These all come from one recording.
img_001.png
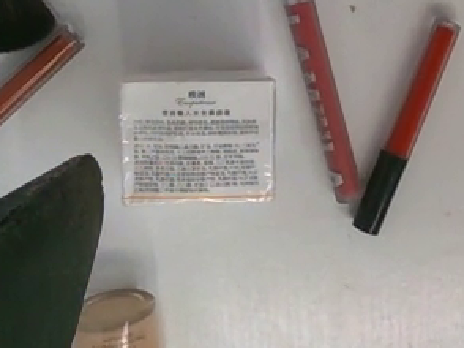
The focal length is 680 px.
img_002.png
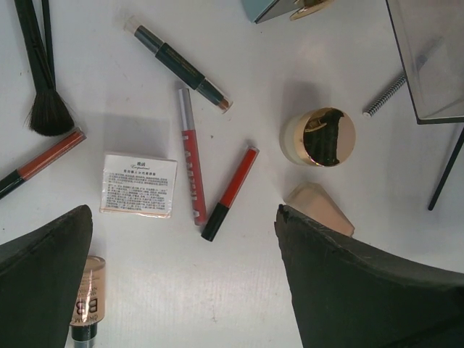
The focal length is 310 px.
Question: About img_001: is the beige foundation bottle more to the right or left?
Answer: left

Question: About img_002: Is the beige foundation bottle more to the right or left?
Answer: left

